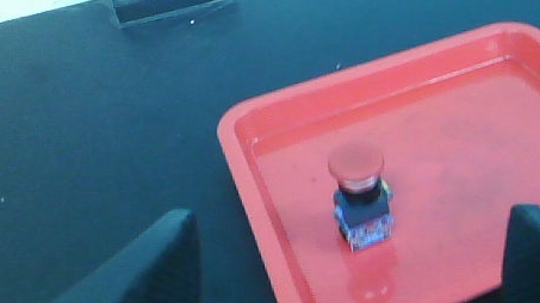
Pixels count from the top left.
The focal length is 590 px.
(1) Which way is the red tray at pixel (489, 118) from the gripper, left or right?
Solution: Right.
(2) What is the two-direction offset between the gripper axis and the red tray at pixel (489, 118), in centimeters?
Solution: Move 13 centimeters to the right and 14 centimeters down.
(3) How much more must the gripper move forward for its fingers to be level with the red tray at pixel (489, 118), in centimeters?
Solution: That'd be 39 centimeters.
